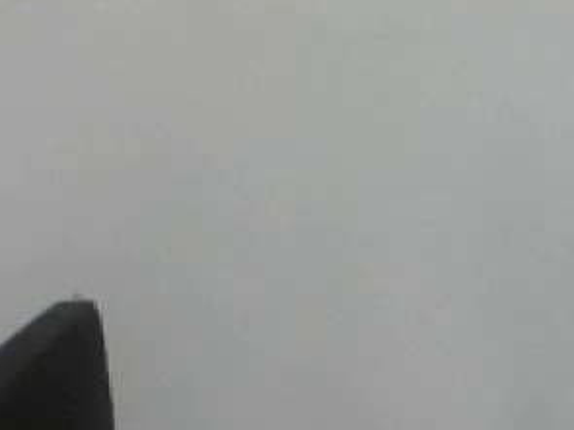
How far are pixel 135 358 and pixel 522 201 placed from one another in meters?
0.151

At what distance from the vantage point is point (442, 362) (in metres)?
0.339

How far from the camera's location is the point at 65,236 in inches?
15.23

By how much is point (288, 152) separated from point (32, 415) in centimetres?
29.1

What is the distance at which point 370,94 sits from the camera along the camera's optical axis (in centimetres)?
39.7

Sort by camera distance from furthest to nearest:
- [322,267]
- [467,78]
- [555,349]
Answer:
[467,78] → [322,267] → [555,349]

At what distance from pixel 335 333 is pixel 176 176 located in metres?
0.094

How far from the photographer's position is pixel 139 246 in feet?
1.247

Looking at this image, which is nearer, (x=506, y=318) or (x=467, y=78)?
(x=506, y=318)

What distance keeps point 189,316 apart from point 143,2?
0.510 feet

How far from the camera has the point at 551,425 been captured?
12.74 inches

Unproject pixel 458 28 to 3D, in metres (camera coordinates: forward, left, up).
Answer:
(0.407, -0.073, 0.080)

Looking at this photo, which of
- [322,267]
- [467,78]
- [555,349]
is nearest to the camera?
[555,349]

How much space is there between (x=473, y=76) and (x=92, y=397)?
0.990 feet

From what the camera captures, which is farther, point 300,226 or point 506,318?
point 300,226

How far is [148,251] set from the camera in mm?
378

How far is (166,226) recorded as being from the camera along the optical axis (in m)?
0.382

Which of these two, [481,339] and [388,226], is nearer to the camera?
[481,339]

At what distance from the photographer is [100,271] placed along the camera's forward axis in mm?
377

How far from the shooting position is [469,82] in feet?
1.287

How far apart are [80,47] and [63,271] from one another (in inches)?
4.24

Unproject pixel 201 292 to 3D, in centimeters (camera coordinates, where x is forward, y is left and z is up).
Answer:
(36.7, 3.1, -2.8)

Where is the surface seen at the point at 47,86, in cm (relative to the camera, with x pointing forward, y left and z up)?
(42.4, 10.1, 5.5)
